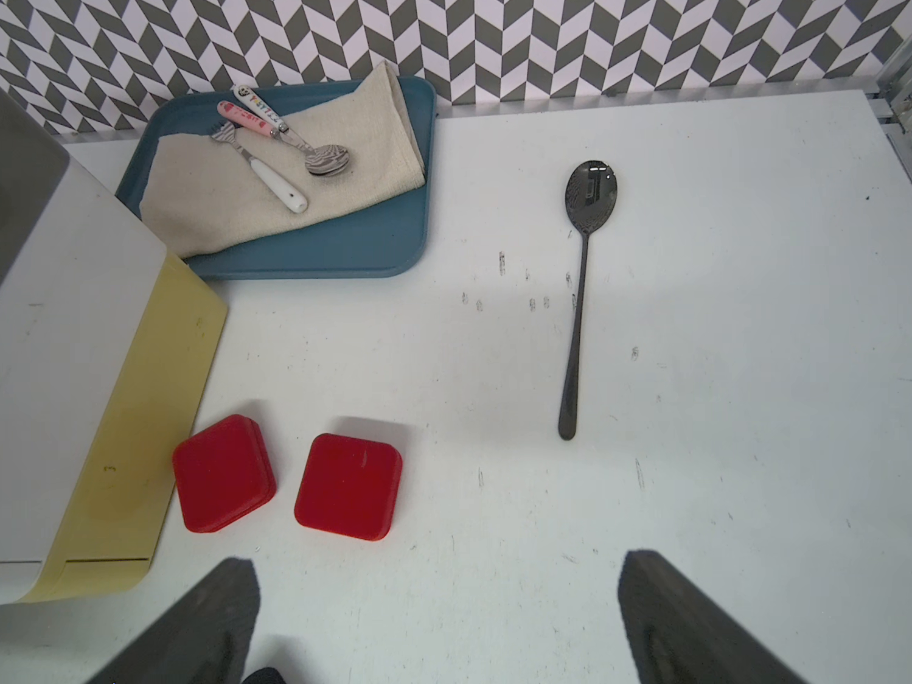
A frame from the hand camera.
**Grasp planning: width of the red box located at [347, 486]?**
Roughly 6.3 cm

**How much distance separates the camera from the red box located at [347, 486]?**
Roughly 26.1 cm

